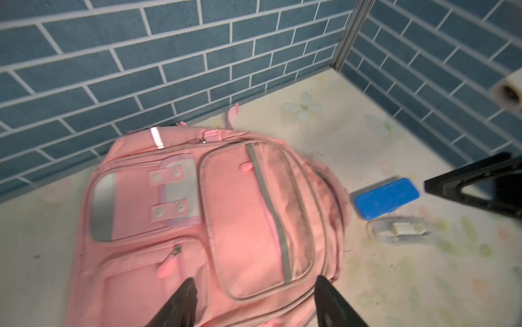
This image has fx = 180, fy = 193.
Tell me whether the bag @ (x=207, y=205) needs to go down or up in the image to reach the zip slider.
Down

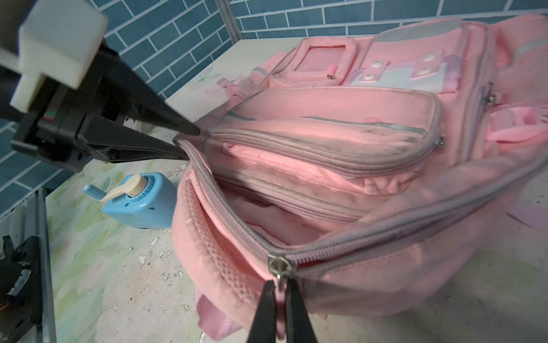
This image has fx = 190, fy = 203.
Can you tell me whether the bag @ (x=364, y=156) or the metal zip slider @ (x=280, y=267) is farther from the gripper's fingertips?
The bag

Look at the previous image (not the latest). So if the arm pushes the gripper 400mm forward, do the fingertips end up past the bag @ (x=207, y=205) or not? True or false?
True

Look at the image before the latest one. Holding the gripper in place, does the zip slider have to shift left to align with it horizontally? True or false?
False

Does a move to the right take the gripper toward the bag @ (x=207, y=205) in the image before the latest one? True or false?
False

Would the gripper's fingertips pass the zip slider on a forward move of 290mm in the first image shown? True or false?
True

